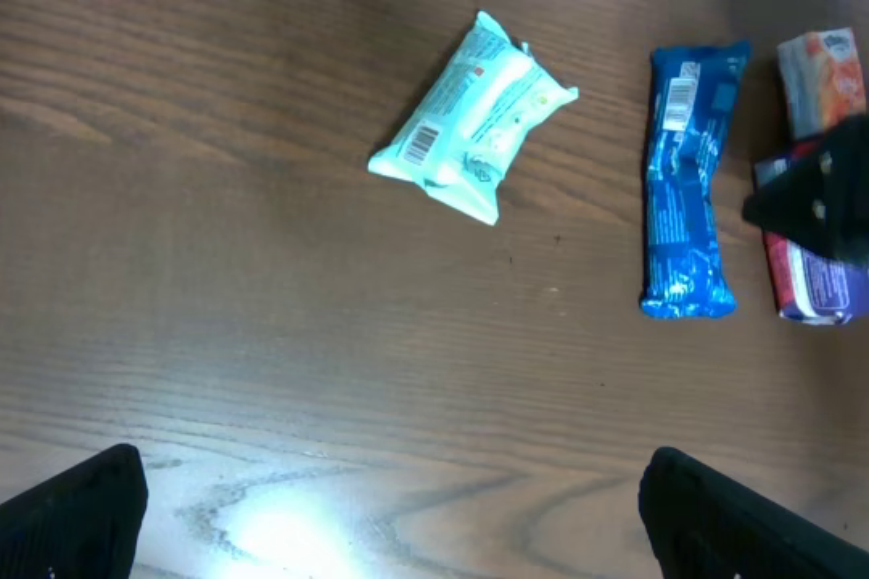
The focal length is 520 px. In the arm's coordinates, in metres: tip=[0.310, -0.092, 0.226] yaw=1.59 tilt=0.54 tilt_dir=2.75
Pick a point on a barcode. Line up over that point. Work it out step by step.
Barcode: pixel (420, 143)
Spot straight below the gripper: (300, 356)
Offset right in the picture ≈ 0.066 m
Offset up in the picture ≈ 0.128 m
Picture right, in the arm's axes = (cos(yaw), sin(yaw)) = (cos(1.59), sin(1.59)) = (-0.019, 1.000)
Picture up, in the arm's axes = (-sin(yaw), cos(yaw)) = (-1.000, -0.019)
Move = offset right · picture right + offset up · picture up = 0.066 · (-0.019, 1.000) + 0.128 · (-1.000, -0.019) = (-0.129, 0.064) m
Target = tip + move = (0.310, -0.092) + (-0.129, 0.064) = (0.181, -0.028) m
Length of the move = √((-0.129)² + 0.064²) = 0.144 m
Already lined up (within 0.02 m)? 0.144 ≥ 0.02, so no
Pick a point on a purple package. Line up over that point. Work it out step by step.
Purple package: pixel (831, 291)
Spot straight below the gripper: (300, 356)
Offset right in the picture ≈ 0.356 m
Offset up in the picture ≈ 0.044 m
Picture right, in the arm's axes = (cos(yaw), sin(yaw)) = (cos(1.59), sin(1.59)) = (-0.019, 1.000)
Picture up, in the arm's axes = (-sin(yaw), cos(yaw)) = (-1.000, -0.019)
Move = offset right · picture right + offset up · picture up = 0.356 · (-0.019, 1.000) + 0.044 · (-1.000, -0.019) = (-0.051, 0.355) m
Target = tip + move = (0.310, -0.092) + (-0.051, 0.355) = (0.259, 0.263) m
Length of the move = √((-0.051)² + 0.355²) = 0.359 m
Already lined up (within 0.02 m)? 0.359 ≥ 0.02, so no
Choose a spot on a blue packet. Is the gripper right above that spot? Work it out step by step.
Blue packet: pixel (699, 71)
Spot straight below the gripper: (300, 356)
Offset right in the picture ≈ 0.265 m
Offset up in the picture ≈ 0.195 m
Picture right, in the arm's axes = (cos(yaw), sin(yaw)) = (cos(1.59), sin(1.59)) = (-0.019, 1.000)
Picture up, in the arm's axes = (-sin(yaw), cos(yaw)) = (-1.000, -0.019)
Move = offset right · picture right + offset up · picture up = 0.265 · (-0.019, 1.000) + 0.195 · (-1.000, -0.019) = (-0.200, 0.261) m
Target = tip + move = (0.310, -0.092) + (-0.200, 0.261) = (0.110, 0.169) m
Length of the move = √((-0.200)² + 0.261²) = 0.329 m
Lined up (within 0.02 m)? 0.329 ≥ 0.02, so no
